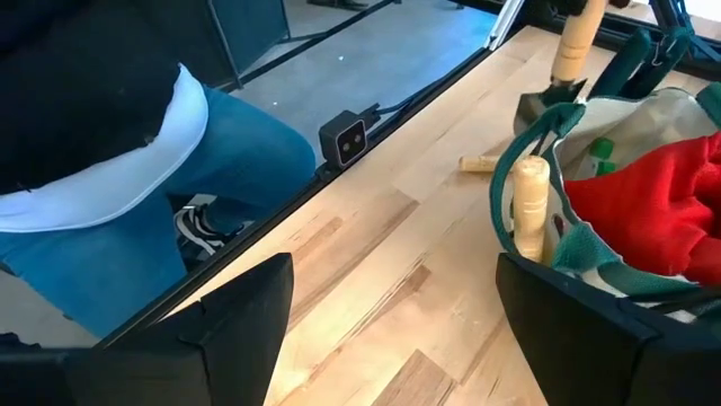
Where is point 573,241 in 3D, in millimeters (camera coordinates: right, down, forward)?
(106, 19, 186)

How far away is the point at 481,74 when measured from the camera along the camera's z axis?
1.721 feet

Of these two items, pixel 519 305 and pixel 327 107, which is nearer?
pixel 519 305

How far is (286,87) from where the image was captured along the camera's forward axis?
1975 mm

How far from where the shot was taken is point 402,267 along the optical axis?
0.34 m

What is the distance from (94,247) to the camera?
0.58 m

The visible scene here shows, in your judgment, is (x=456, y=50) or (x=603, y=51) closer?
(x=603, y=51)

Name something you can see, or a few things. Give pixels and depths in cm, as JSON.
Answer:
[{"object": "wooden handle", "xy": [530, 209], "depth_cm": 19.4}]

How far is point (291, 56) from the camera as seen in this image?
2.17 meters

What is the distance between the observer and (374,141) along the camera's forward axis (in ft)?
1.43

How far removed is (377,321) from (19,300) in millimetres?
1531

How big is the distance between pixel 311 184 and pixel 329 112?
1472 mm

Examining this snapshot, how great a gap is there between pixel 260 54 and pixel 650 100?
2.24 m

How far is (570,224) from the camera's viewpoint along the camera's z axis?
0.19 m

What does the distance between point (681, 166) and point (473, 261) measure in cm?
17.7

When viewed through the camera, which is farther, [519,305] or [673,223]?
[673,223]

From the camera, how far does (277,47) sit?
2.26 m

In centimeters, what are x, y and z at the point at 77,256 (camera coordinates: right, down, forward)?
(-46.1, 8.3, 57.4)
